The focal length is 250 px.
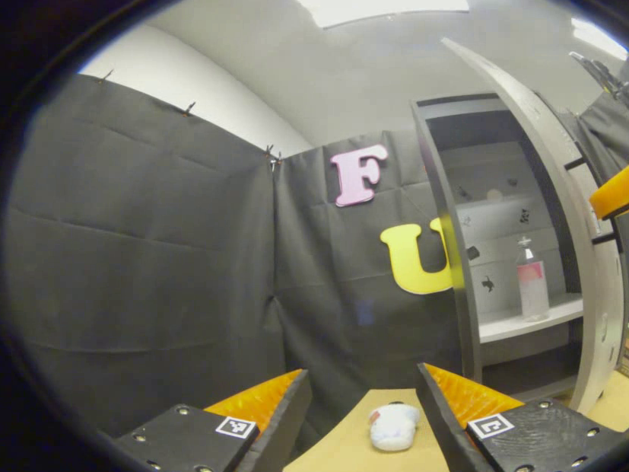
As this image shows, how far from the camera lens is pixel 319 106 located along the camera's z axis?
2.338 m

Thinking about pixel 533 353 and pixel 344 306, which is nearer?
pixel 533 353

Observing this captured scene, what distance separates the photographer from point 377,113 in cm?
237.2

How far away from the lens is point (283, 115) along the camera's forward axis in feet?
8.117

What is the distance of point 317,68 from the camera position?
1.793 metres

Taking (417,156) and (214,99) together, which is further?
(214,99)

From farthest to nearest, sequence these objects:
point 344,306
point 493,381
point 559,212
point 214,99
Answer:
1. point 214,99
2. point 344,306
3. point 559,212
4. point 493,381

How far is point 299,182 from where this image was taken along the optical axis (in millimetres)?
1304

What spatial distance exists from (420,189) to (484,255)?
48.0cm

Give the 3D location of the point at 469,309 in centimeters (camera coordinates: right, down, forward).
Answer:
(28.7, 15.8, 37.0)

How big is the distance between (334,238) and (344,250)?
80 mm

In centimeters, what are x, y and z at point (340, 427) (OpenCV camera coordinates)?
(3.9, 69.1, 54.8)

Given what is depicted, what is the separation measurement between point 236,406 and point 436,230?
0.960 metres

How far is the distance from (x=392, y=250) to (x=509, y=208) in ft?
1.636

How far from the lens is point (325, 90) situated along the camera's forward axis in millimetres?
2094

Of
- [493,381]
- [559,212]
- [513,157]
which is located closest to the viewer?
[493,381]

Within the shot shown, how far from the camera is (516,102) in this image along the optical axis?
338 mm

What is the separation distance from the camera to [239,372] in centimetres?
77.5

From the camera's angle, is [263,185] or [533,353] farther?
[263,185]

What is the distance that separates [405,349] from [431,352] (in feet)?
0.353

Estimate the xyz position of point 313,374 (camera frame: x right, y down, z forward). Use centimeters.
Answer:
(-3.6, 72.8, 96.7)

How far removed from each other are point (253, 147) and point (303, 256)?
806 mm

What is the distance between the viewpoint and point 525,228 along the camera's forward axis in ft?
1.865
